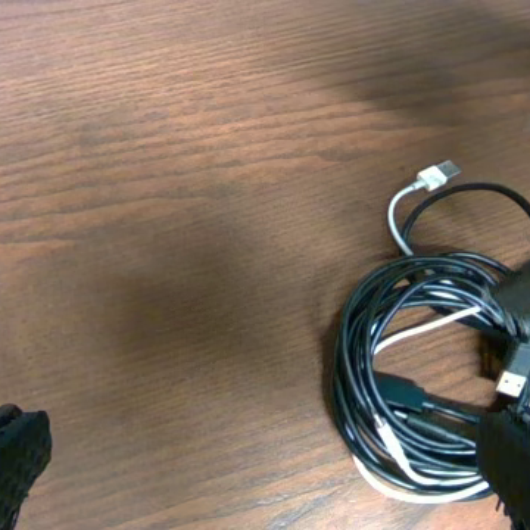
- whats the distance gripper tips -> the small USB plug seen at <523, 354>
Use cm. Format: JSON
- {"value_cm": 20.9}
